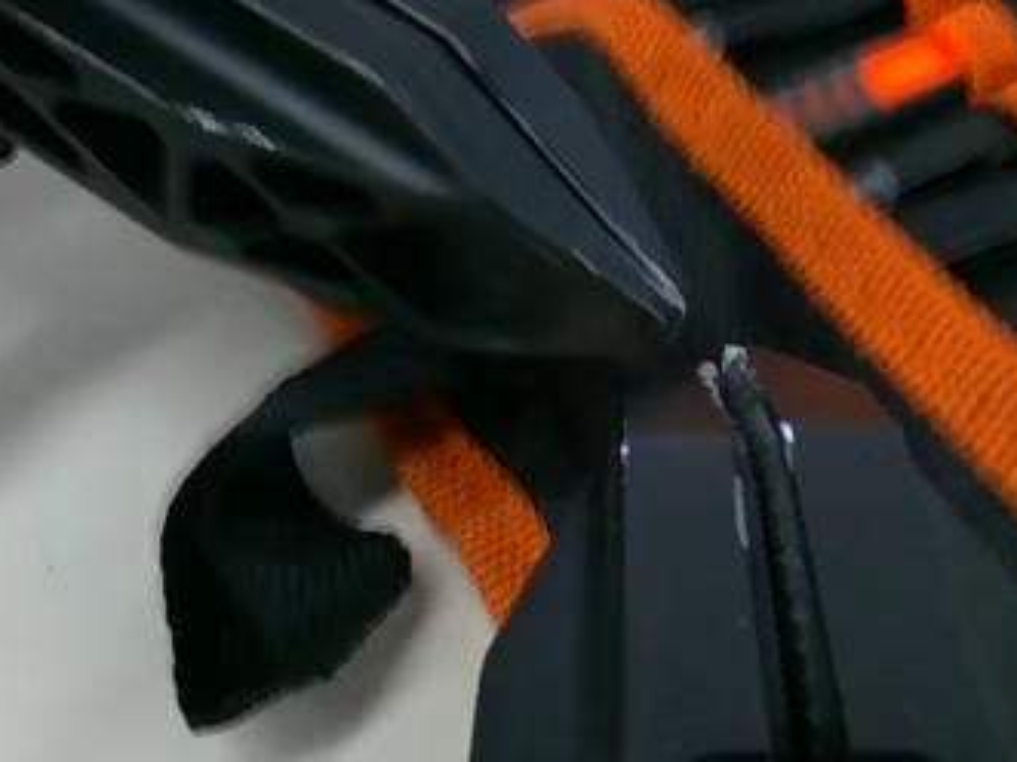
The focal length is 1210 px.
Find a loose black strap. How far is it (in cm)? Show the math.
Location: (284, 560)
Opposite edges: (170, 504), (410, 556)
Size in pixels = sqrt((410 - 170)^2 + (556 - 504)^2) = 246 px
Physical size: about 2.5 cm
Distance = focal length * physical size / size in pixels = 1210 * 2.5 / 246 = 12.3 cm
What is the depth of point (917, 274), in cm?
13.4
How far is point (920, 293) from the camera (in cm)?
13.2
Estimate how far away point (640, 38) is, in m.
0.16
